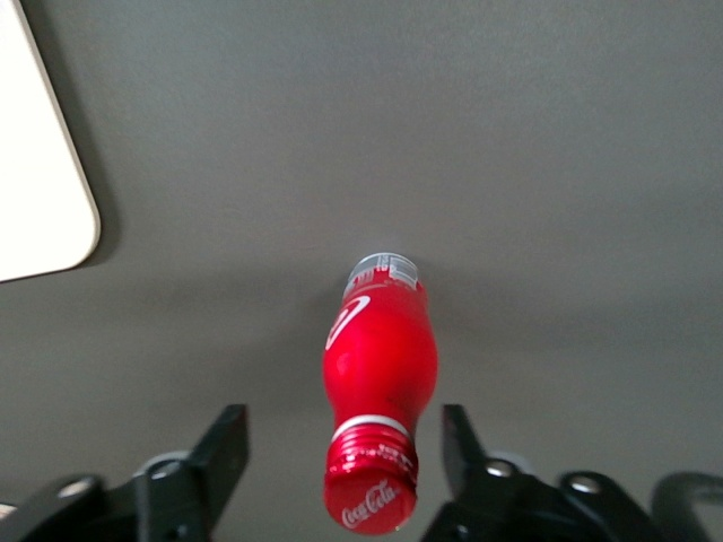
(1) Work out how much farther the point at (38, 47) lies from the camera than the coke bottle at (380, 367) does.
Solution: ~9.4 centimetres
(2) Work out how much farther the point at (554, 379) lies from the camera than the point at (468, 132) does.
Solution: ~4.1 centimetres
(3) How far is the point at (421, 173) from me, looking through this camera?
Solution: ~26.7 centimetres
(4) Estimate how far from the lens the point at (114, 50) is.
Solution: ~25.4 centimetres
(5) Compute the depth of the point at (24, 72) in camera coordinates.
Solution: ~25.3 centimetres
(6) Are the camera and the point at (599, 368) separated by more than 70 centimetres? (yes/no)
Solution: No
